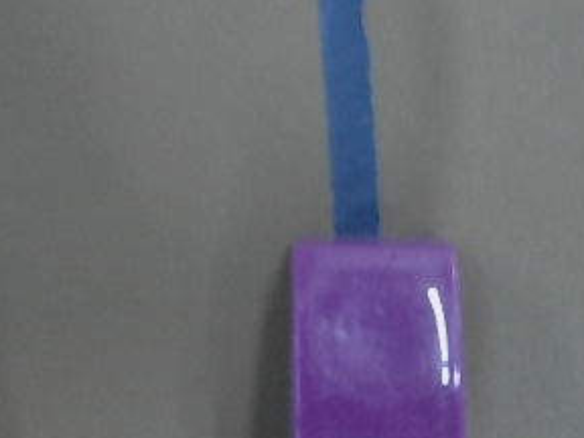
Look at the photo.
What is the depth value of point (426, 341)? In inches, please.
Approx. 6.7 in

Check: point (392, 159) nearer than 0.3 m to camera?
Yes

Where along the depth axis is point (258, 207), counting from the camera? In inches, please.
Approx. 7.7 in

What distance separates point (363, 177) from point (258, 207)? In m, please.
Approx. 0.023 m

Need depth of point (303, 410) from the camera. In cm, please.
Approx. 17.1 cm

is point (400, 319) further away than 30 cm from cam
No

